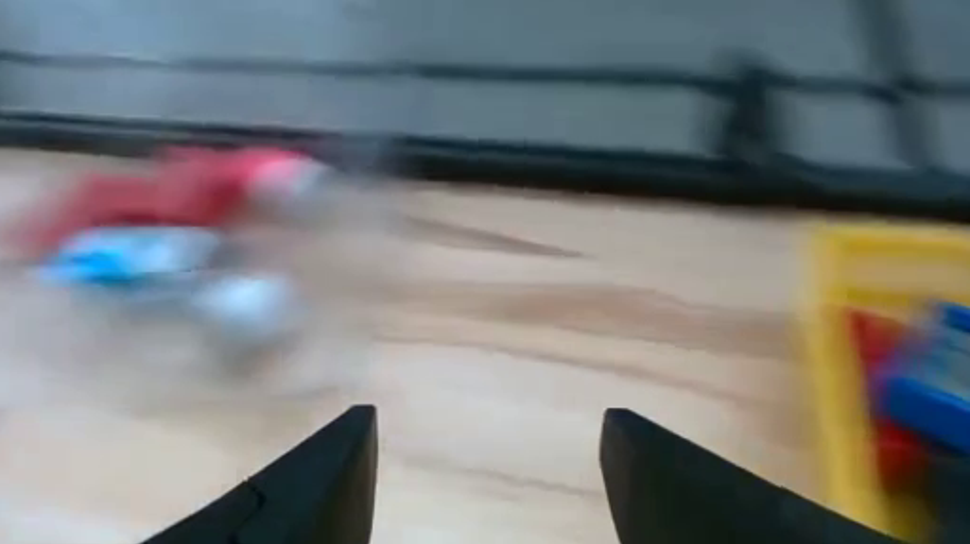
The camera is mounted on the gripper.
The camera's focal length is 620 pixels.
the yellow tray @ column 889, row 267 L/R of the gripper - Right.
